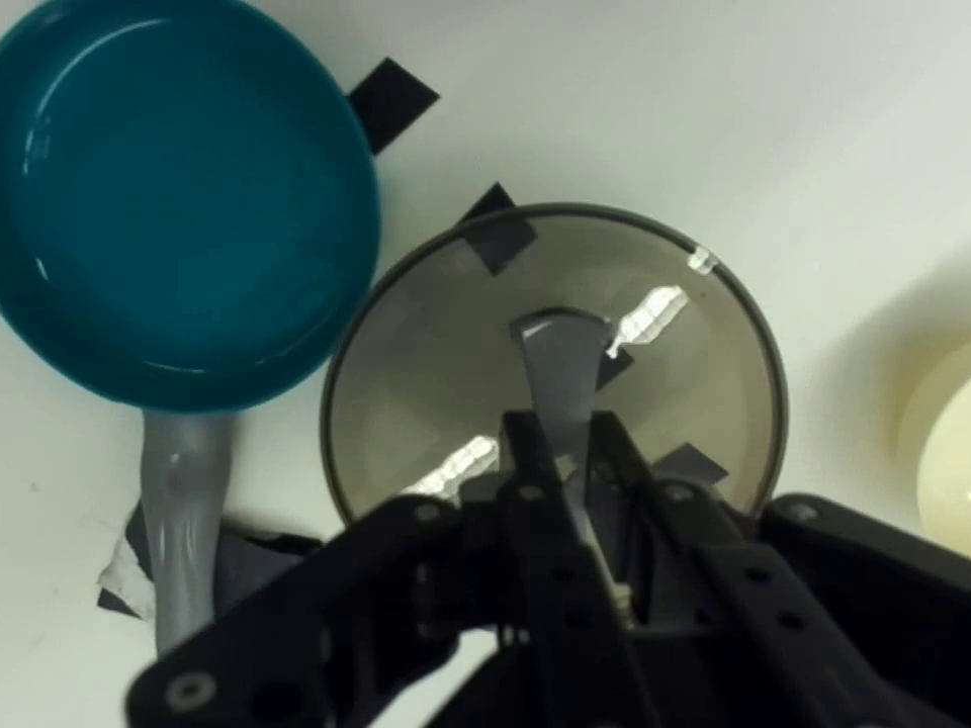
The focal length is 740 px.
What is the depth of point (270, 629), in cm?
9.4
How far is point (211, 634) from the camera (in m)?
0.093
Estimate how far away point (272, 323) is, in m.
0.229
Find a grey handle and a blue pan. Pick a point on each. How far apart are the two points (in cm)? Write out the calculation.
Grey handle: at (185, 438), depth ~ 23.7 cm
Blue pan: at (167, 200), depth ~ 21.8 cm
Difference in the image plane ~ 7.2 cm
Depth difference = 23.7 - 21.8 = 1.9 cm
Total distance = sqrt(difference in the image plane**2 + depth difference**2) = sqrt(7.2**2 + 1.9**2) = 7.4 cm
